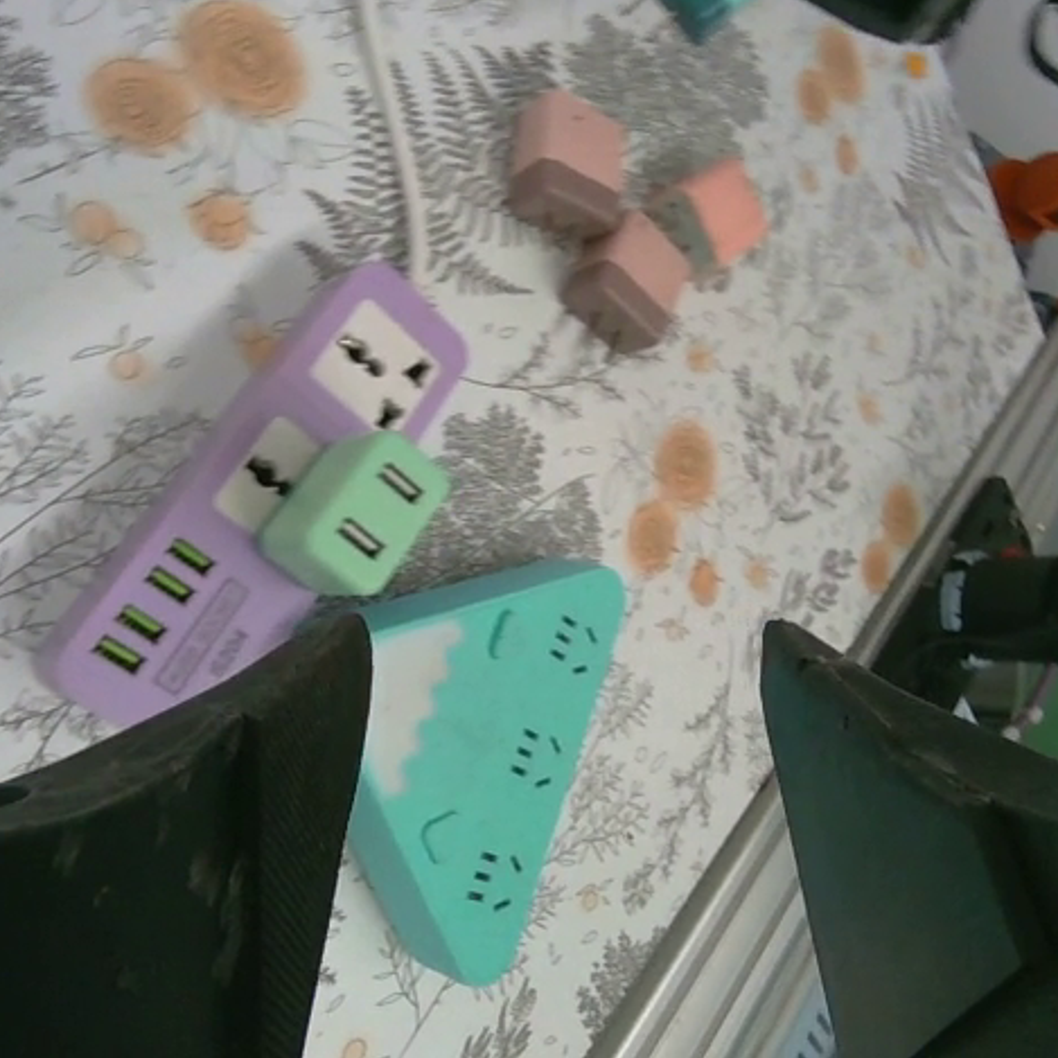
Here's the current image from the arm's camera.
**Question:** If this photo were rotated 90 degrees clockwise, would the green plug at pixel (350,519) end up nearer the top or bottom?
**Answer:** top

**Question:** If the image were spun half a turn in its own plane, would the purple plastic power strip lie to the left or right of the green plug?
**Answer:** right

**Question:** Were the photo reflected across its vertical midline, where would the purple plastic power strip end up, right or left?
**Answer:** right

